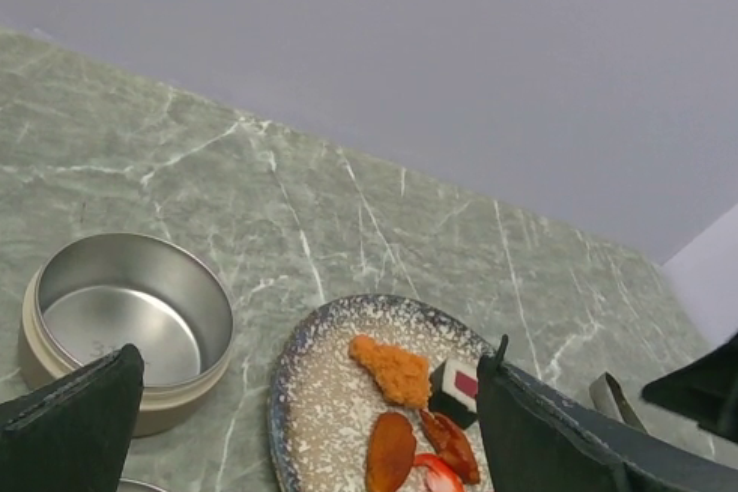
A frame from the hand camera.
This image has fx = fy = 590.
Operator: Does the orange crumbly chunk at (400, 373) stay within the width that fits between gripper fingers opened to 0.025m?
Robot: nope
Operator: The location of the speckled plate at (326, 400): how do I move the orange crumbly chunk at (400, 373) there, using the camera's left/right, up/down and forward/back? A rough figure will do.
Robot: left by 0.05m, down by 0.02m, back by 0.02m
